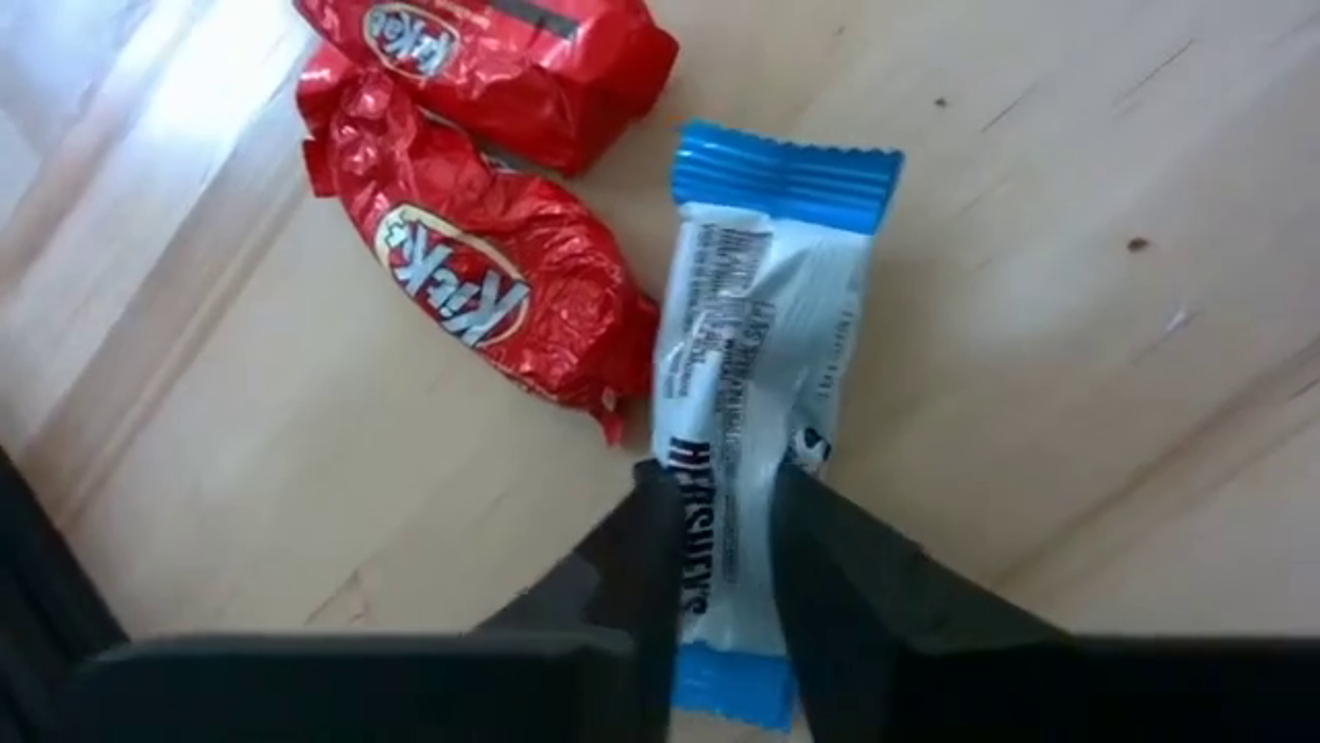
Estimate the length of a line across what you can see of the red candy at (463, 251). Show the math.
True size ≈ 2.9 cm
Endpoints: (423, 307), (520, 173)
Apparent size = √((520 - 423)² + (307 - 173)²) = 165 px
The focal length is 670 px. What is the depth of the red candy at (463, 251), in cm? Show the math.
Depth = focal length · true size / apparent size = 670 · 2.9 / 165 = 11.8 cm
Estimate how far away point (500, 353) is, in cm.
11.6
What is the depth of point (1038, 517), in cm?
10.6
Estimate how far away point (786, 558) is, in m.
0.089
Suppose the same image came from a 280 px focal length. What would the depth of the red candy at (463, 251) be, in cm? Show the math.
Depth = focal length · true size / apparent size = 280 · 2.9 / 165 = 4.9 cm
